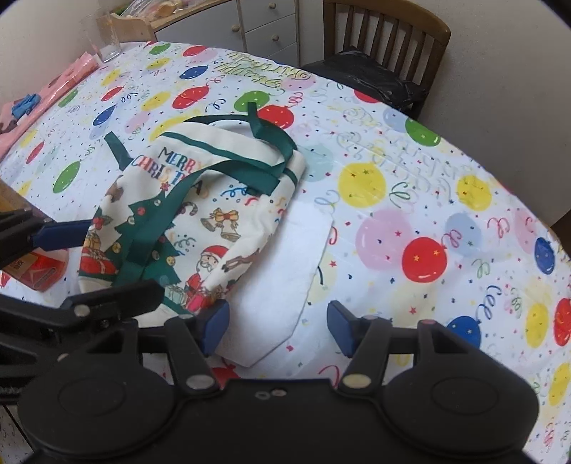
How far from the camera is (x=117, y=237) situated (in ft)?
0.513

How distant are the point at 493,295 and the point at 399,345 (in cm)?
14.9

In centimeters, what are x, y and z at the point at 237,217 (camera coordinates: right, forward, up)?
(-3.0, 18.1, 1.8)

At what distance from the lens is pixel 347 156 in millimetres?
221

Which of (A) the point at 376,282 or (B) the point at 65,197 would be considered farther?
(B) the point at 65,197

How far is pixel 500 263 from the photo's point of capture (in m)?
0.169

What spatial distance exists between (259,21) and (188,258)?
2.807ft

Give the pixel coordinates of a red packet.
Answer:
[42,271]

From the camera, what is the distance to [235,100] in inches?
10.40

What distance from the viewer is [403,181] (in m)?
0.207

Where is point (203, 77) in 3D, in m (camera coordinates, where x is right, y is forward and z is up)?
(-0.105, 0.302, 0.228)

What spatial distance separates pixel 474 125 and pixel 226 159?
0.920 meters

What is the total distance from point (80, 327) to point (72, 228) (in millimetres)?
98

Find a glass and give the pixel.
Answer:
(101, 36)

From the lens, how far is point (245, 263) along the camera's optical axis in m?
0.150

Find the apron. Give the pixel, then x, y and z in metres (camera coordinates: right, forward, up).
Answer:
(213,221), at (-0.046, 0.180, 0.015)

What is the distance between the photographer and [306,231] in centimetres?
19.1

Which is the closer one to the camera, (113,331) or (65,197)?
(113,331)

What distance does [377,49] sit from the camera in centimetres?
67.3

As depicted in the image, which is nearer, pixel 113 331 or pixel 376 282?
pixel 113 331
